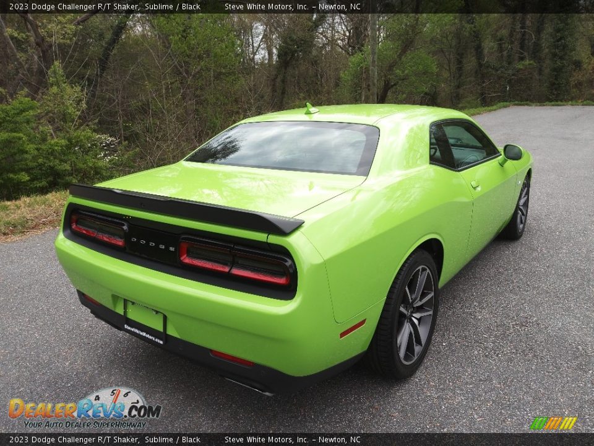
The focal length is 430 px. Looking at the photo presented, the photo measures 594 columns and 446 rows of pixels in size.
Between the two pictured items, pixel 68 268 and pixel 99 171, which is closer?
pixel 68 268

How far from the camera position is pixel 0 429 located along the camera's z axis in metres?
2.05

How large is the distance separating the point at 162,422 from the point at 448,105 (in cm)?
3380

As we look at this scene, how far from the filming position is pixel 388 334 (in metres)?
2.12

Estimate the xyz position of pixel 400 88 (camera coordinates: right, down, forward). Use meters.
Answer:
(6.22, -8.07, 25.95)

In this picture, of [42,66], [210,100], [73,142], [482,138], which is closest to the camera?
[482,138]

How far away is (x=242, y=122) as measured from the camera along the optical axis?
135 inches

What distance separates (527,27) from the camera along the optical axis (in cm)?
3156

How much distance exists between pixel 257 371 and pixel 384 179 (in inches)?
46.3

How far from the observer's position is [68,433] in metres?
2.04

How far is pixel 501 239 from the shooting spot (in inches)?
177

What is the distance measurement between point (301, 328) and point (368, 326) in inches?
18.6

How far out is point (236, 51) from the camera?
18062 millimetres

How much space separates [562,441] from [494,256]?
93.4 inches

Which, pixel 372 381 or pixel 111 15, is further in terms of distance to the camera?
pixel 111 15

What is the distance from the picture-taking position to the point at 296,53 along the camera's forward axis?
23.3m

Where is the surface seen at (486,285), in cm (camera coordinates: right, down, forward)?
(153, 51, 349)

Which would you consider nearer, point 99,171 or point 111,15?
point 99,171

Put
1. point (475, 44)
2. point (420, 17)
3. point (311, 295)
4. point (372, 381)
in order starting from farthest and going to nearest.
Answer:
point (475, 44) > point (420, 17) > point (372, 381) > point (311, 295)

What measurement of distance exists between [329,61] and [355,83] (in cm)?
230

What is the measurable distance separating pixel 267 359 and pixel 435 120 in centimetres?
212

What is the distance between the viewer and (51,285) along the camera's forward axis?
12.0 ft

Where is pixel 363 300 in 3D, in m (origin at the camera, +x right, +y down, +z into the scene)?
(0.29, 0.34, 1.89)
